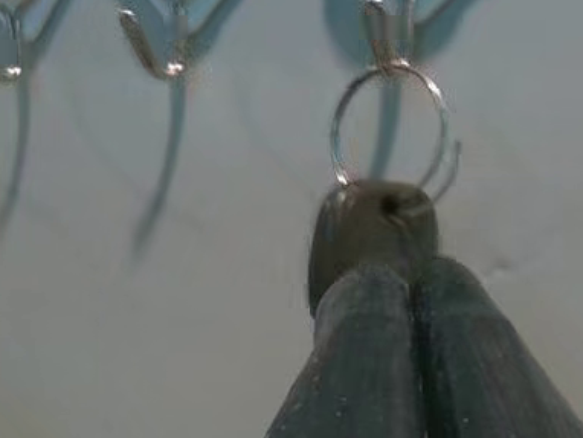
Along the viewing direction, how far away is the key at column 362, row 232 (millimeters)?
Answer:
Its depth is about 126mm.
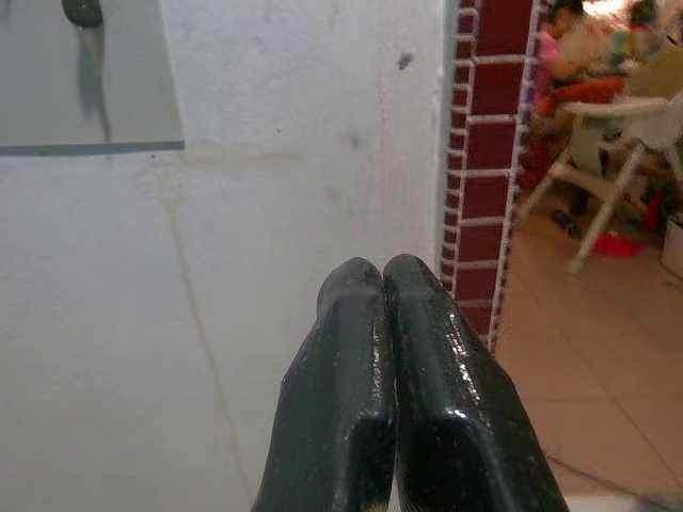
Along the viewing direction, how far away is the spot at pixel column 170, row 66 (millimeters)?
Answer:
Its depth is about 397mm.
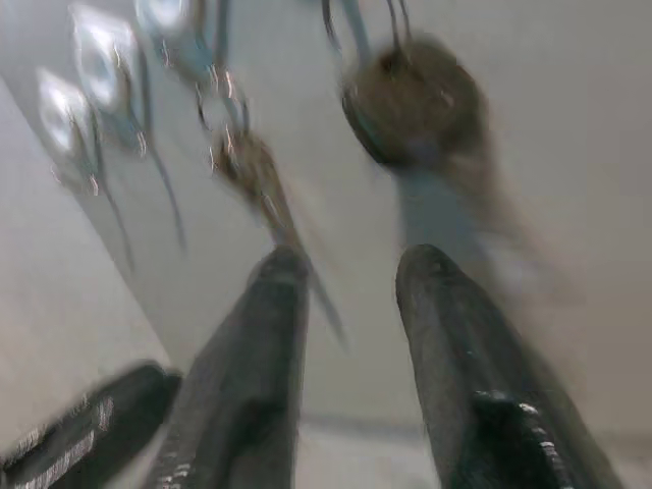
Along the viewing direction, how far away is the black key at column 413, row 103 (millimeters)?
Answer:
Its depth is about 100mm.
